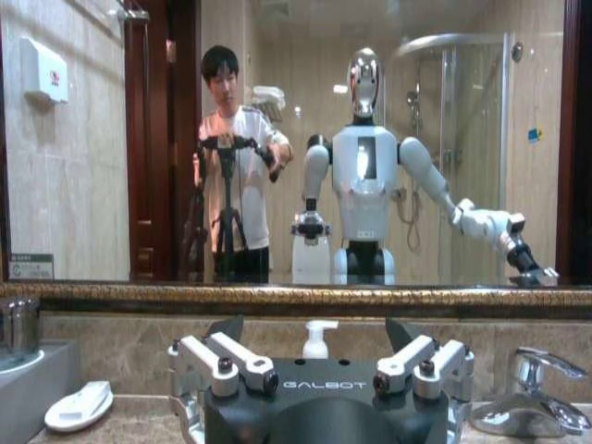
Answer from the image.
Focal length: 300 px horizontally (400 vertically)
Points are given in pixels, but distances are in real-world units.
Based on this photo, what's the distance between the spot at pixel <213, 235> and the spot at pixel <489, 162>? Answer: Approximately 209.2 cm
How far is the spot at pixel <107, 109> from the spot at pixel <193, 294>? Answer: Approximately 79.0 cm
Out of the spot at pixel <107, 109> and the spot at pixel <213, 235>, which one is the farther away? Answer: The spot at pixel <213, 235>
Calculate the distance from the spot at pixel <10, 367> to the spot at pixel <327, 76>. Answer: Approximately 264.1 cm
